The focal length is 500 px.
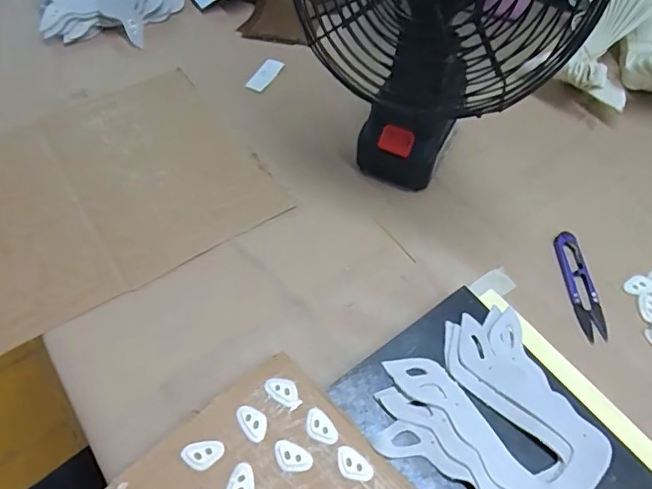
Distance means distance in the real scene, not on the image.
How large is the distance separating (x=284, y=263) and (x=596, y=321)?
0.854 ft

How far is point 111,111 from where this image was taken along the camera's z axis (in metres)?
0.528

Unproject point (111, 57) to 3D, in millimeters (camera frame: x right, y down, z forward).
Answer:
(-248, -216, 573)

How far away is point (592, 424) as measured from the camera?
32.8cm

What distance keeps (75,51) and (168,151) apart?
215 millimetres

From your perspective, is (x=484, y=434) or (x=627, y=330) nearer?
(x=484, y=434)

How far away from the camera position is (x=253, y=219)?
45.3 cm

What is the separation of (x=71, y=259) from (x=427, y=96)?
0.326m

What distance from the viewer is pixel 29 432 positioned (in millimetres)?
1059

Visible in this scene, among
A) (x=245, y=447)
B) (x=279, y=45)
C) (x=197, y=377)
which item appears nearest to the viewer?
(x=245, y=447)

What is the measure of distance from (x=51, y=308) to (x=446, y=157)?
1.254 ft

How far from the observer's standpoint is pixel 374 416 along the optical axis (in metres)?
0.338

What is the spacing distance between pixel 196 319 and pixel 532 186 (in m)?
0.339

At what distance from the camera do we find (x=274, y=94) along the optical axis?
0.557 meters

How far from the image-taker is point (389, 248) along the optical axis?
1.462ft

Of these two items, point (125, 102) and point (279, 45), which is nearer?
point (125, 102)

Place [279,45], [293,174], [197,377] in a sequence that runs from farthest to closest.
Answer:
[279,45]
[293,174]
[197,377]

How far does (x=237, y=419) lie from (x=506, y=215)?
11.96 inches

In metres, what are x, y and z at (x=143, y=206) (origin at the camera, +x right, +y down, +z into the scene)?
(-0.167, -0.035, 0.455)

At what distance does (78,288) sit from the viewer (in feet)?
1.342

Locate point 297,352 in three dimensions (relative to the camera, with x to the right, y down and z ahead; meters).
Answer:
(-0.021, 0.081, 0.374)

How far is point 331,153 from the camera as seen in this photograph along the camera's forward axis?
19.99 inches

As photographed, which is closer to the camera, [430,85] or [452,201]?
[430,85]
